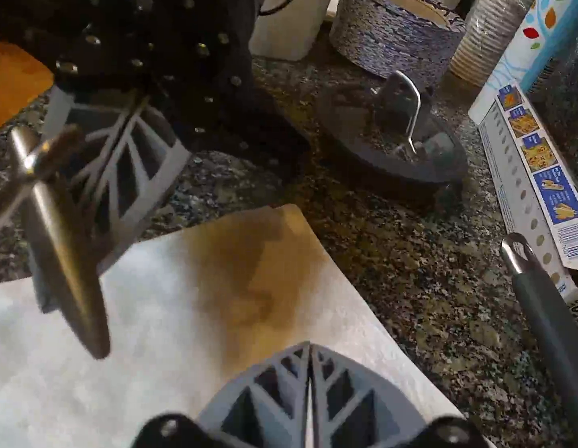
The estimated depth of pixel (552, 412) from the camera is 22cm.
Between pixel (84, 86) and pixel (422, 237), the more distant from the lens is pixel (422, 237).
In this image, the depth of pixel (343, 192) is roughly 33cm.
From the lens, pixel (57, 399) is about 16cm away.
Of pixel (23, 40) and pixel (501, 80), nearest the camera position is pixel (23, 40).
